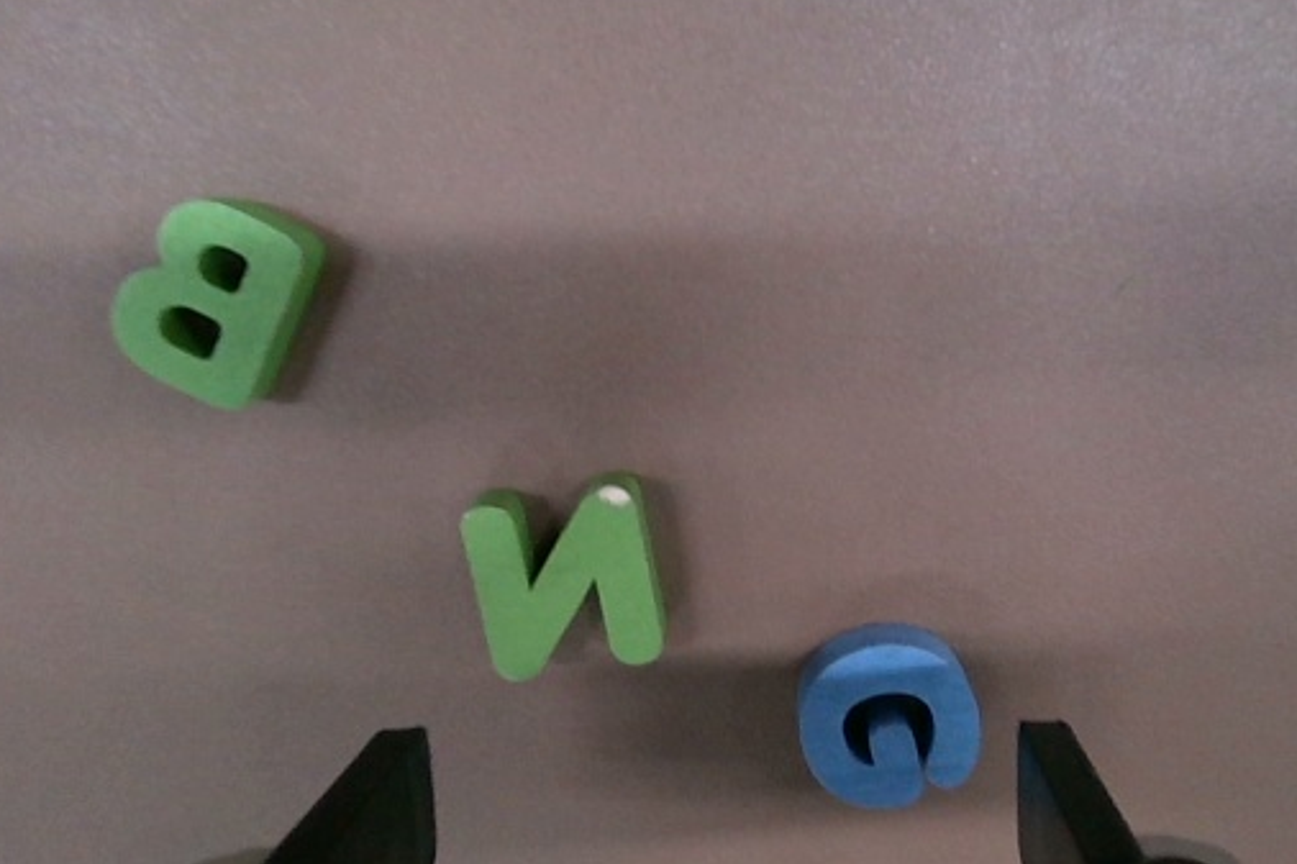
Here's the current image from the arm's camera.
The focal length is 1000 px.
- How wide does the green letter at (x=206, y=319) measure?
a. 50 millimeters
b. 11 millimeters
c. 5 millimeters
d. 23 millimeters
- d
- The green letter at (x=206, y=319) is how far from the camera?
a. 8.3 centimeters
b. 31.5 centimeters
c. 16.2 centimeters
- c
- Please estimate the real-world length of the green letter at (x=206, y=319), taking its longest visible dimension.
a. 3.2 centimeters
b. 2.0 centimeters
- a
